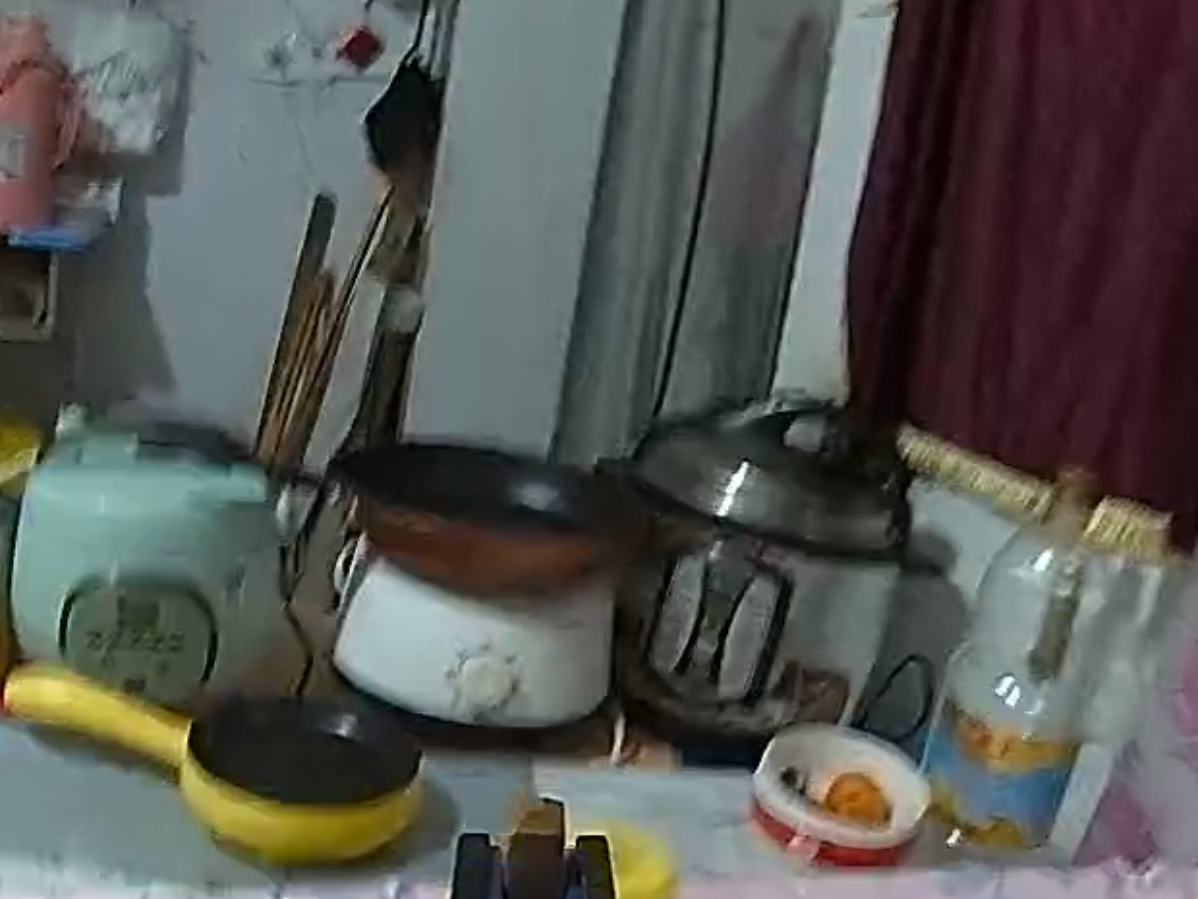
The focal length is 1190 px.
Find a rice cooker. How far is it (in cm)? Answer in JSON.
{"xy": [758, 596], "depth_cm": 92.4}
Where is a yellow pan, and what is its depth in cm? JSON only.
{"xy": [286, 780], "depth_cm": 70.6}
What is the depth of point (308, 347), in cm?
235.4
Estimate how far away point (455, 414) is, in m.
2.339
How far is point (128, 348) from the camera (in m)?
2.311
